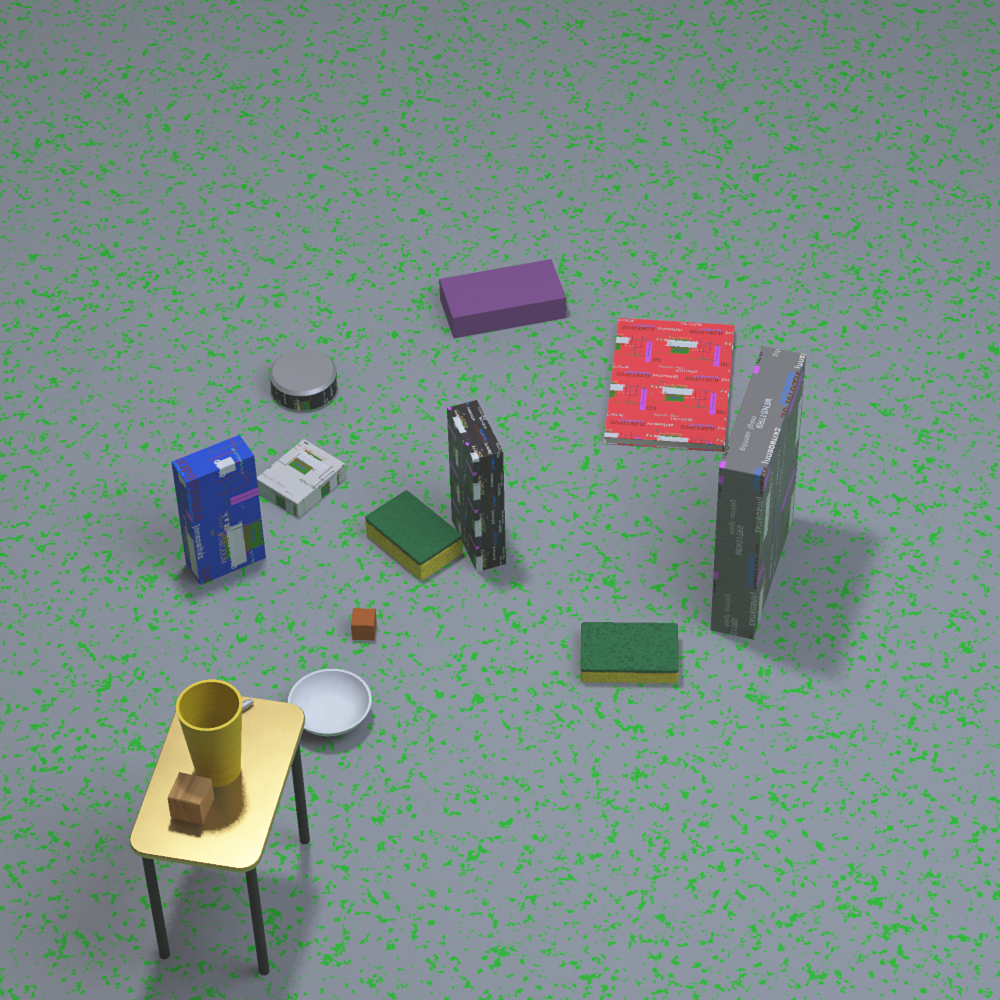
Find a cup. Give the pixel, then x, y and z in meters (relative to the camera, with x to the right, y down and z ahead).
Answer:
(212, 729), at (-0.288, 0.230, 2.878)

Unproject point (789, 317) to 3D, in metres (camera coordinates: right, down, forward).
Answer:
(0.377, -0.237, 3.741)

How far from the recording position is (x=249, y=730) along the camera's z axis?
3.009 m

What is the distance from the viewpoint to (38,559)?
3.469 metres

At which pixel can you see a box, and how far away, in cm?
[477,485], 333.5 cm

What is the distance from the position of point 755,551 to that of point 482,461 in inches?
13.02

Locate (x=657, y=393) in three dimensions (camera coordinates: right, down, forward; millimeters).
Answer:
(199, -134, 3629)

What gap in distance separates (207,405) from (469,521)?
1.439 feet

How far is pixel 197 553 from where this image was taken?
3.396 metres

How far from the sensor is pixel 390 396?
3.653m

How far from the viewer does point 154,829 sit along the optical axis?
2922mm

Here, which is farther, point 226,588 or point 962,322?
point 962,322

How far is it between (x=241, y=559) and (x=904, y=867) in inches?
34.50

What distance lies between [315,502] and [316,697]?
0.314 metres

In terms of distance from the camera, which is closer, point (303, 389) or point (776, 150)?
point (303, 389)

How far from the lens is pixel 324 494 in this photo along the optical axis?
11.583ft

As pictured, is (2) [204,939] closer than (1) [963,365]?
Yes

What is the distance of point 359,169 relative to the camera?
3965 mm

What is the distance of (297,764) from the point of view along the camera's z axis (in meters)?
3.065
